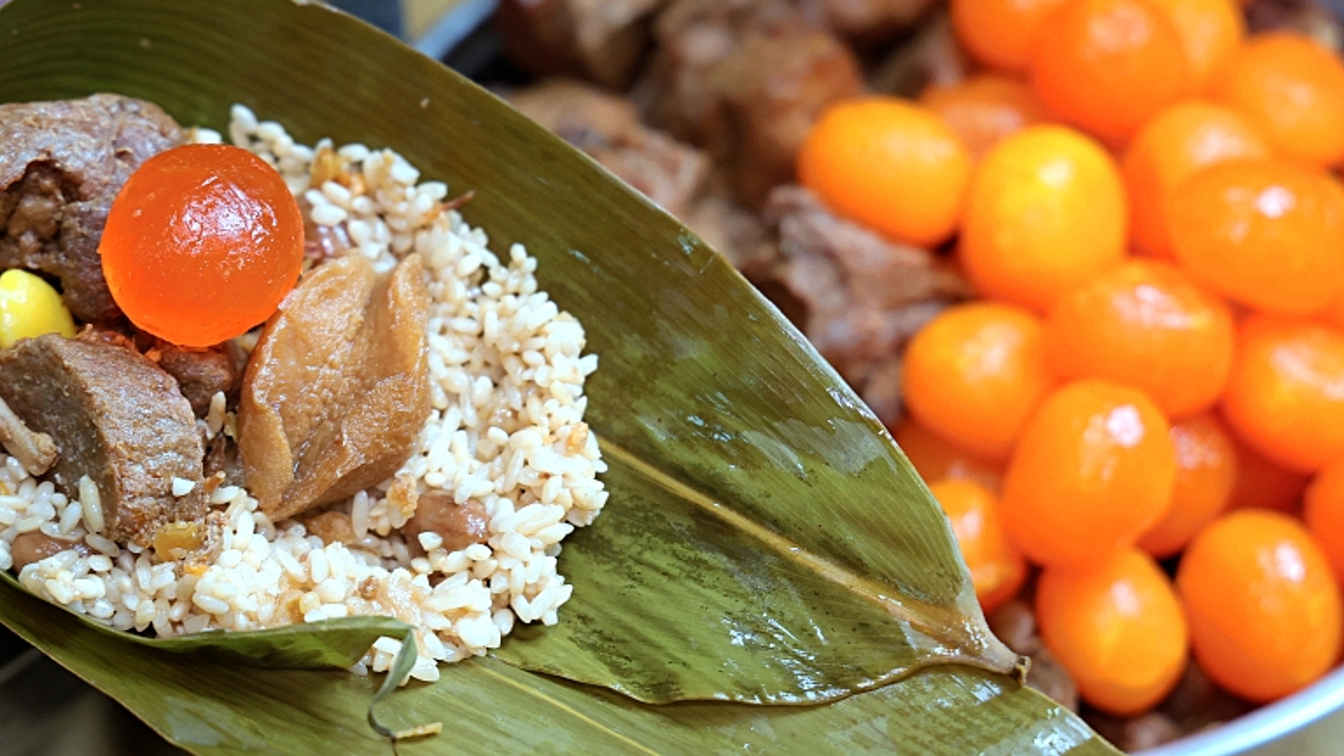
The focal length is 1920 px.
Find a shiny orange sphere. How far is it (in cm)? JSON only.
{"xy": [202, 244], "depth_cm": 26.2}
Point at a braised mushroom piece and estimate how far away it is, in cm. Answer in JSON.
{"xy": [336, 385], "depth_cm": 27.8}
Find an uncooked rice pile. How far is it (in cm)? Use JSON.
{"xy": [457, 454], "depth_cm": 28.6}
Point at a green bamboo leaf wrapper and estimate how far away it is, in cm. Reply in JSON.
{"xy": [681, 522], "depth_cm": 28.6}
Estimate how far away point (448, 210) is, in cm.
29.9
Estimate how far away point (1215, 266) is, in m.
0.337
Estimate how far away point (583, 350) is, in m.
0.297
